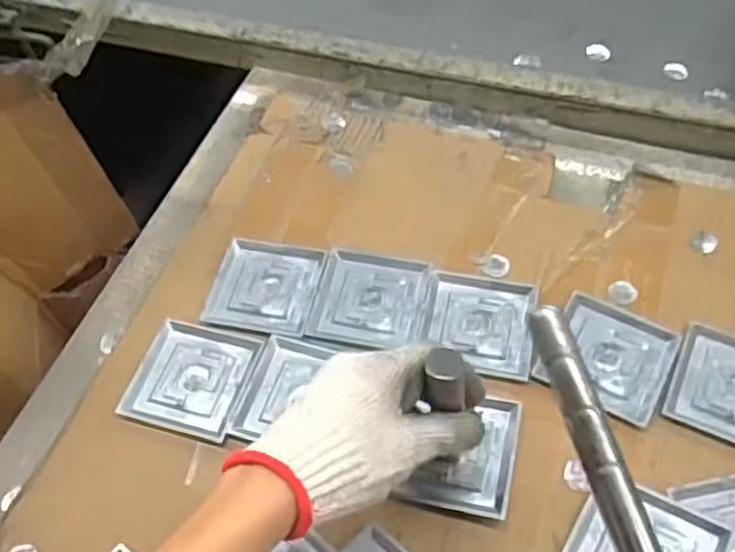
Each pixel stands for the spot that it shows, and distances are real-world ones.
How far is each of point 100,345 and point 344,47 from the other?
0.390 metres

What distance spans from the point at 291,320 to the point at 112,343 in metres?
0.151

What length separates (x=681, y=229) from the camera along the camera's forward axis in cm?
63.4

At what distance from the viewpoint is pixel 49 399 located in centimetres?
57.9

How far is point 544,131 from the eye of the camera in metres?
0.693

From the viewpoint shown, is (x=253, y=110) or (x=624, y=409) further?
(x=253, y=110)

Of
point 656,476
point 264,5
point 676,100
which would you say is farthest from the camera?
point 264,5

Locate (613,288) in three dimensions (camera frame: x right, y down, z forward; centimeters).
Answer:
(20.4, 1.0, 60.5)

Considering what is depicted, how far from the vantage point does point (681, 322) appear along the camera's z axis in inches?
22.84

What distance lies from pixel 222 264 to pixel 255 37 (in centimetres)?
29.0

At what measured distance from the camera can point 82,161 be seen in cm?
67.5

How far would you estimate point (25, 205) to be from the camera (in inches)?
25.79

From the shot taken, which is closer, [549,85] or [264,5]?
[549,85]

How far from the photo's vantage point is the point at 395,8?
0.840m

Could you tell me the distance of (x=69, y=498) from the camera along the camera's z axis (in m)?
0.528

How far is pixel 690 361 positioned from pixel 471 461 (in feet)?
0.625

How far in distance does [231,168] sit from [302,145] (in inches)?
2.85

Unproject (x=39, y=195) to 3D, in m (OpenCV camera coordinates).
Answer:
(-0.297, -0.073, 0.660)

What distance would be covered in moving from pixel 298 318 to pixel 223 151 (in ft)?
0.705

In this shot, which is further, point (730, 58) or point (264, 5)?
point (264, 5)

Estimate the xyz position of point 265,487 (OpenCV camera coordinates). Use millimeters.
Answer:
(-53, 110, 378)

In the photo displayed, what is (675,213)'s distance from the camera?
64.5 cm

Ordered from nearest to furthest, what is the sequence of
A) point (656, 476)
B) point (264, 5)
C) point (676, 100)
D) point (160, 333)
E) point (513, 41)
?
point (656, 476) → point (160, 333) → point (676, 100) → point (513, 41) → point (264, 5)
